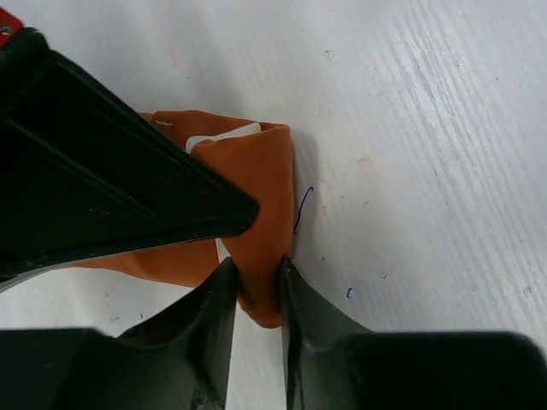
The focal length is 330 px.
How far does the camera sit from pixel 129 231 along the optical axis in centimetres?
11.0

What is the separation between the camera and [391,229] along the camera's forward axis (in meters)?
0.148

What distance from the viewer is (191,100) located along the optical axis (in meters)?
0.175

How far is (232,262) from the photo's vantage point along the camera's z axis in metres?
0.133

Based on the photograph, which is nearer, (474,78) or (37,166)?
(37,166)

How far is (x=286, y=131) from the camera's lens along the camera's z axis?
143mm

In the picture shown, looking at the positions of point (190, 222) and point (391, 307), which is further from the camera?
point (391, 307)

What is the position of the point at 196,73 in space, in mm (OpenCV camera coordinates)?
(-43, -70, 173)

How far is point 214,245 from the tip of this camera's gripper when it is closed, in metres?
0.031

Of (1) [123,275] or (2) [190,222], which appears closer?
(2) [190,222]

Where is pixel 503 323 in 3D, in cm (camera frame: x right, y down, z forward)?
(9.4, 4.8, 13.7)

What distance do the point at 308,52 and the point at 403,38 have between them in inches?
1.66

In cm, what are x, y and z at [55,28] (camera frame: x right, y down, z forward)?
(-13.5, -10.9, 20.0)

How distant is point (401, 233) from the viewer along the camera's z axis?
0.147 m

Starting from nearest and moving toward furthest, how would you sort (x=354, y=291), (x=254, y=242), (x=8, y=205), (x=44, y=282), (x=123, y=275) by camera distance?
1. (x=8, y=205)
2. (x=254, y=242)
3. (x=354, y=291)
4. (x=123, y=275)
5. (x=44, y=282)

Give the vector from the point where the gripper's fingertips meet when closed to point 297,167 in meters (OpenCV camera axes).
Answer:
(0.017, -0.044, 0.012)

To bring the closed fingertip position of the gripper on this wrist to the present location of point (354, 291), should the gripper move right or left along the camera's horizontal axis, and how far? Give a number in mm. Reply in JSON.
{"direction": "right", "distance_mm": 43}

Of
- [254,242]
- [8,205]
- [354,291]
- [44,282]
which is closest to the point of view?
[8,205]

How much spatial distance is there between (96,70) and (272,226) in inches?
5.83

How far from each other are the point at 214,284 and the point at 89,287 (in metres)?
0.139

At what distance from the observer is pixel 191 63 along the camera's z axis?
17.4 cm

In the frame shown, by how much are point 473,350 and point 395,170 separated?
0.121 meters

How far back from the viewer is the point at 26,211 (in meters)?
0.098

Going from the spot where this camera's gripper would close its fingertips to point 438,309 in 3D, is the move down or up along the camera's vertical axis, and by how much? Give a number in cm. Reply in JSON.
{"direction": "down", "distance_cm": 2.0}

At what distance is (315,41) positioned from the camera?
0.505 feet

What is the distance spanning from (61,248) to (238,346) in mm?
64

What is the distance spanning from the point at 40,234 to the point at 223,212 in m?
0.057
